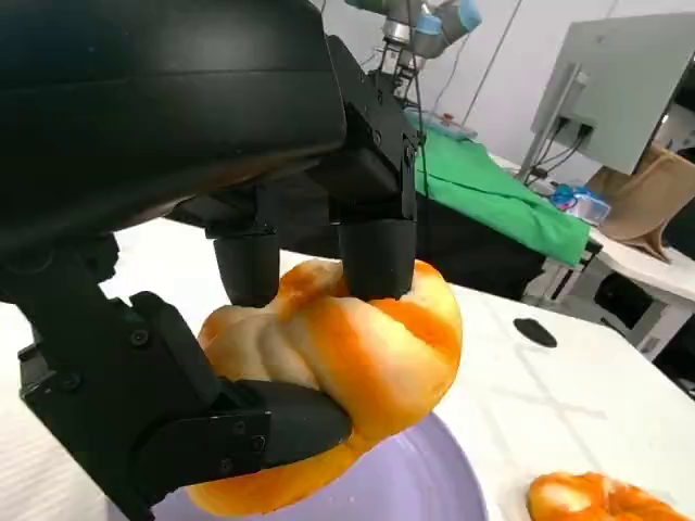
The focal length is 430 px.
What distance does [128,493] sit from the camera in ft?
0.258

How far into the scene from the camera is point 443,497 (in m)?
0.256

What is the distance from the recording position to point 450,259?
76.3 centimetres

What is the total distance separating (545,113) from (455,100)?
66.7 centimetres

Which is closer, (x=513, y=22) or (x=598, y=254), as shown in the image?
(x=598, y=254)

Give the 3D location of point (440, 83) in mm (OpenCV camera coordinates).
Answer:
(378, -781, 1848)

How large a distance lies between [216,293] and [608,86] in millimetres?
1137

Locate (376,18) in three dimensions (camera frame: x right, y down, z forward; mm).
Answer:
(94, -993, 1725)

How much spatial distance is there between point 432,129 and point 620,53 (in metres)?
0.494

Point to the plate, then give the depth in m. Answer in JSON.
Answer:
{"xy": [414, 482], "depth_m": 0.266}

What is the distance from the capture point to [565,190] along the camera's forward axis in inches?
43.76

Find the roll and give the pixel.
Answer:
(359, 357)

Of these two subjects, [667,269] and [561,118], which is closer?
[667,269]

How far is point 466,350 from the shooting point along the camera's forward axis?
1.484 feet

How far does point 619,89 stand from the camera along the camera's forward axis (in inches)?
40.61

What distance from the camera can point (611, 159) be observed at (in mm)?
1029

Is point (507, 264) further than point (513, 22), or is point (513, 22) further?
point (513, 22)

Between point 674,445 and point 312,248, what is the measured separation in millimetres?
530

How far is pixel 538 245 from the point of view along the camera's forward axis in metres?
0.747
